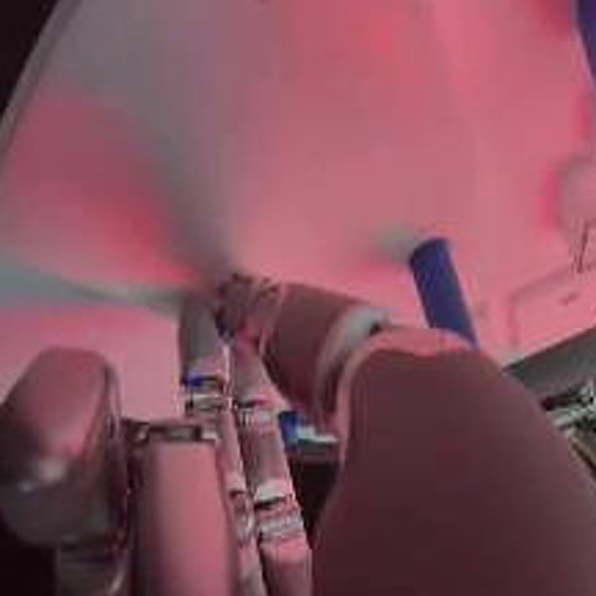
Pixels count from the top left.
Prompt: Less than 20 cm from the camera: is that where the spot at pixel [257, 177] is?
A. No B. Yes
Response: B.

Prompt: For this image, determine the depth of the spot at pixel [340, 271].
A. 6 cm B. 10 cm C. 4 cm D. 15 cm
Response: D.

Prompt: Say the depth of the spot at pixel [484, 197].
A. 5 cm B. 22 cm C. 8 cm D. 13 cm
Response: D.

Prompt: What's the range from the camera to the spot at pixel [401, 304]?
A. 86 cm B. 18 cm C. 188 cm D. 39 cm
Response: B.

